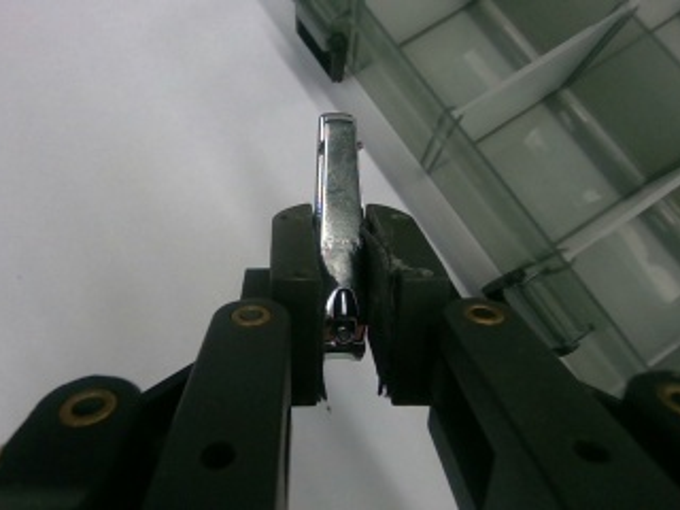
Operator: How far away from the viewer does the spot at pixel [355, 209] sit?
Robot: 11.1 cm
Operator: How far away from the viewer does the spot at pixel [179, 353] sit?
Robot: 15.5 cm
Operator: How far away from the viewer does the spot at pixel [71, 243] sit?
Robot: 16.2 cm
Operator: How far away from the viewer does the spot at pixel [37, 179] sit?
Robot: 16.6 cm
Operator: How far away from the viewer does the spot at pixel [5, 173] sit?
Robot: 16.6 cm
